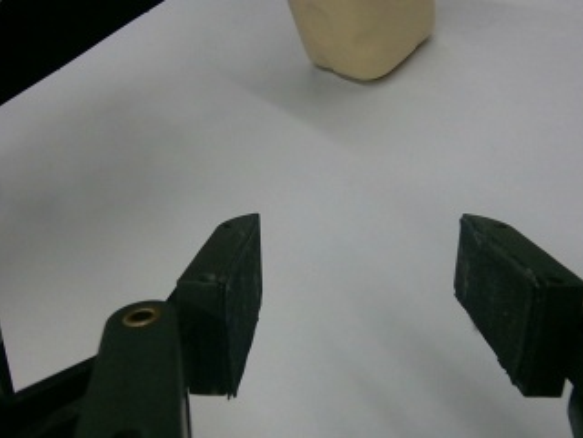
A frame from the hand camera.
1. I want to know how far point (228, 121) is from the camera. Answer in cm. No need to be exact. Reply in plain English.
The distance between the lens and point (228, 121) is 32 cm.
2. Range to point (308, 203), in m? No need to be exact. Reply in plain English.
Seen from the camera, point (308, 203) lies at a depth of 0.24 m.
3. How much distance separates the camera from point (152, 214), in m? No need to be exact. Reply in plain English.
The range from the camera to point (152, 214) is 0.28 m.
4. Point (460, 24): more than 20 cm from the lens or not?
Yes.
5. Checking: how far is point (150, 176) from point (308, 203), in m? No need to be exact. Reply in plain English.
The 3D distance between point (150, 176) and point (308, 203) comes to 0.14 m.
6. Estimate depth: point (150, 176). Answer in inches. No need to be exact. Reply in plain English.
The distance between the lens and point (150, 176) is 12 in.
